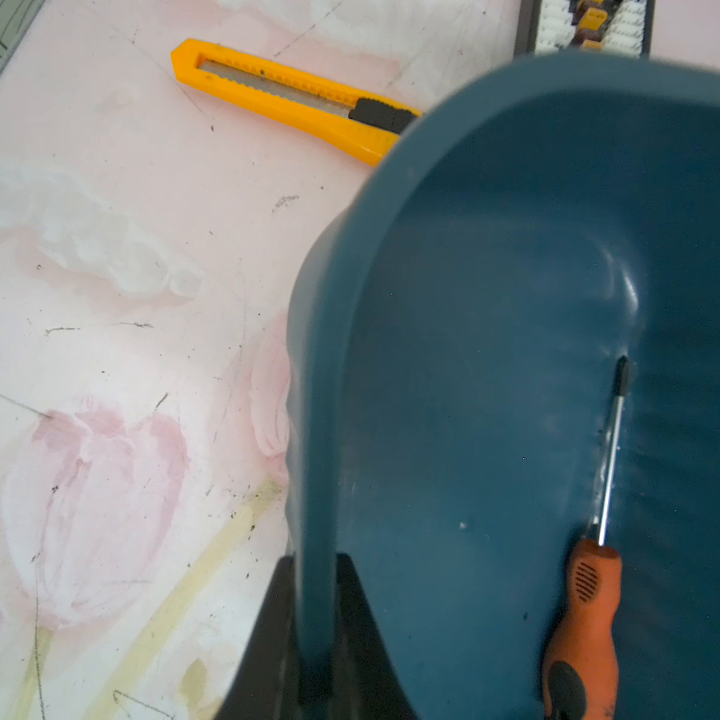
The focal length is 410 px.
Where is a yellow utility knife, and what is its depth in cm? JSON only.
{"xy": [293, 99], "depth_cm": 22.2}
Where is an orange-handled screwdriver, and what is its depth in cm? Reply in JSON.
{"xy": [582, 623], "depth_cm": 16.7}
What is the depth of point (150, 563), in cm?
19.6
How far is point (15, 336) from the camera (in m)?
0.210
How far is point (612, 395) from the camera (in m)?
0.162
